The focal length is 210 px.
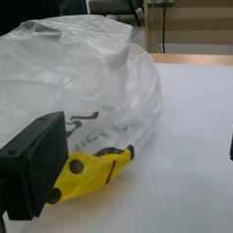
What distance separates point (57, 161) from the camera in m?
0.09

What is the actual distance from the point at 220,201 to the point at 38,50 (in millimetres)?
211

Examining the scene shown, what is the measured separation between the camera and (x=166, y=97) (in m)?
0.30

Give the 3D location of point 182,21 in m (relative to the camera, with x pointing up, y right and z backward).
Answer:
(0.636, 0.437, -1.361)

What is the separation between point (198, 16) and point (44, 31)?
1.39 meters

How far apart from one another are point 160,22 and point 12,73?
1.38 m

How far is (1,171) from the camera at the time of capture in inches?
2.71

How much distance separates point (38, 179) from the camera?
0.248ft

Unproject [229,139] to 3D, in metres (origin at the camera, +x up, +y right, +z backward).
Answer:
(-0.025, 0.122, -0.217)

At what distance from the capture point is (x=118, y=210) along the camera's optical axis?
17.6cm

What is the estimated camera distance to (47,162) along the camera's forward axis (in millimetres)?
83

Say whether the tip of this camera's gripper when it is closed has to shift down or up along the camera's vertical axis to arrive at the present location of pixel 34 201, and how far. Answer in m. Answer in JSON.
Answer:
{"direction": "down", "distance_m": 0.022}

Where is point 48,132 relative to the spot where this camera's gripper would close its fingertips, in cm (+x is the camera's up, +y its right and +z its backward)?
(0.0, -4.6, 2.7)

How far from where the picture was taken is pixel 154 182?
191 millimetres

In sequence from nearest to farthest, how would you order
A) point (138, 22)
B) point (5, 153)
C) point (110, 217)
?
point (5, 153) → point (110, 217) → point (138, 22)

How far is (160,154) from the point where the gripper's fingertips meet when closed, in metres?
0.11

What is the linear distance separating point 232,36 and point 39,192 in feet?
5.21

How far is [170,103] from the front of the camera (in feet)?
0.94

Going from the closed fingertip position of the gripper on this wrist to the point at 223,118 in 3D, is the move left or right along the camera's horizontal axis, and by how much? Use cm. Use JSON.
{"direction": "right", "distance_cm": 11.0}

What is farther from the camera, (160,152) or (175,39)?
(175,39)

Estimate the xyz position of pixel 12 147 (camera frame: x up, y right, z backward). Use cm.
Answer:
(-1.0, -3.4, -7.2)

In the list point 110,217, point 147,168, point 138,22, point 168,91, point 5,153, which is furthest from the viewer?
point 138,22

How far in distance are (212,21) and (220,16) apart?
45 mm

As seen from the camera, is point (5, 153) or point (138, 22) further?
point (138, 22)

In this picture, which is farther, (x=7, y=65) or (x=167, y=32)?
(x=167, y=32)

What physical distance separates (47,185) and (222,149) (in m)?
0.18

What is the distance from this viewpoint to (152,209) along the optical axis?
171mm
